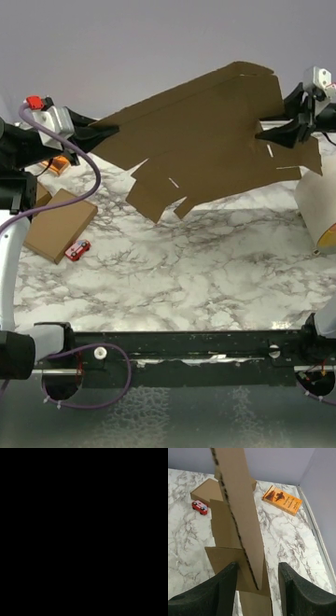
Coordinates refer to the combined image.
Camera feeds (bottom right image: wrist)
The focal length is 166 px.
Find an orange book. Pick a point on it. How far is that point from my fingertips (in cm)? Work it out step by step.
Where the fingertips would meet: at (257, 565), depth ≈ 14.9 cm
Orange book: at (282, 500), depth ≈ 78.8 cm
Forward = object depth - fingertip depth = 78.8 - 14.9 = 63.9 cm
Right of the fingertips ≈ 8.8 cm
Down from the fingertips ≈ -23.1 cm
Total distance = √(forward² + right² + down²) = √(63.9² + 8.8² + (-23.1)²) = 68.5 cm
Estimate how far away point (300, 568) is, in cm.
61.3
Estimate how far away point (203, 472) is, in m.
0.835
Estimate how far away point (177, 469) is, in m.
0.803
